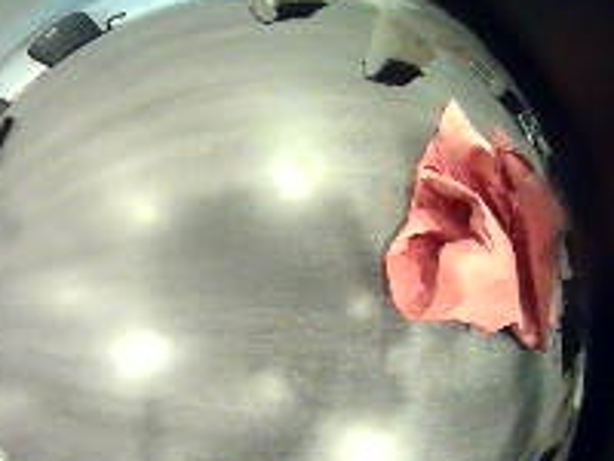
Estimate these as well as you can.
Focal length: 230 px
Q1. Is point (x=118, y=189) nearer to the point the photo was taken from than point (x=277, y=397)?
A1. No

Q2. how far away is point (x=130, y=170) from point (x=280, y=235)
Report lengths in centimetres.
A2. 21.6 centimeters

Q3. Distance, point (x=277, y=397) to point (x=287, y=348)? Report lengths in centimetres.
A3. They're about 4.7 centimeters apart.

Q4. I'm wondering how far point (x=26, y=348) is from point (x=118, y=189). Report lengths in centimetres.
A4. 29.2 centimeters

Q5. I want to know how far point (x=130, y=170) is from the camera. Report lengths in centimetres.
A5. It's 25.4 centimeters away.

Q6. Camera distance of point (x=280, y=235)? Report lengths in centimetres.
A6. About 23.7 centimeters from the camera.

